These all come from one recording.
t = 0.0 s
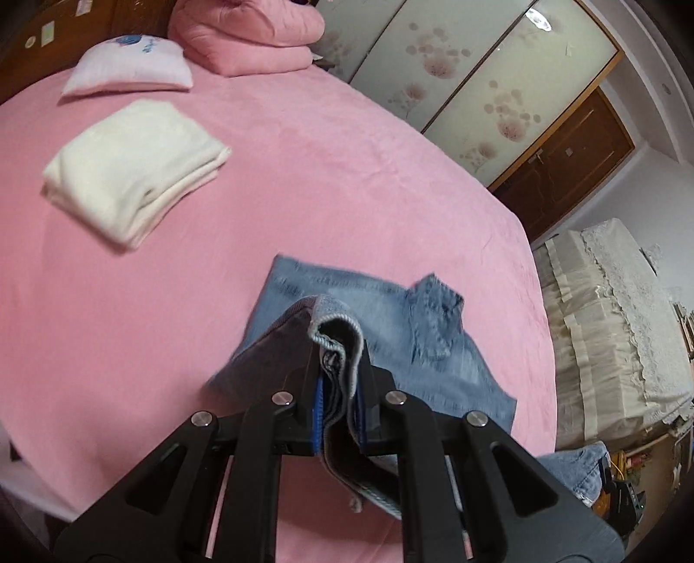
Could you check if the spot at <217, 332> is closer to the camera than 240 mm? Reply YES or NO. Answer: NO
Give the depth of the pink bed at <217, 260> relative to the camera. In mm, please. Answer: 379 mm
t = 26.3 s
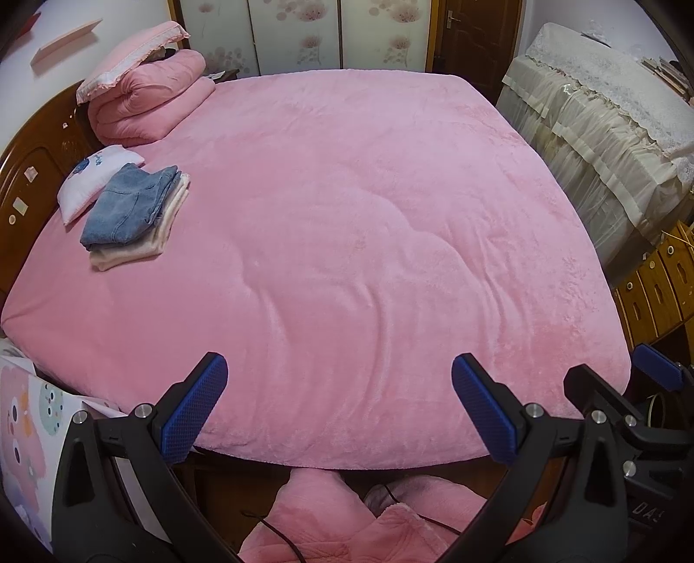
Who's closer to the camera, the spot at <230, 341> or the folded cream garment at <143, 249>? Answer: the spot at <230, 341>
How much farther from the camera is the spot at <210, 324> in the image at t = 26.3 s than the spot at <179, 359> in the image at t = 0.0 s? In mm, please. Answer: 212 mm
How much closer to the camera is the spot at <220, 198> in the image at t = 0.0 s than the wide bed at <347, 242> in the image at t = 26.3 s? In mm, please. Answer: 147 mm
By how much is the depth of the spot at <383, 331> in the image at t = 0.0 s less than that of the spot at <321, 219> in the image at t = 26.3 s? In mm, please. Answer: 159 mm
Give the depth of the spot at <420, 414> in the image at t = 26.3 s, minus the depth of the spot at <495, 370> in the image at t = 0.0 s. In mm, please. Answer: -195 mm
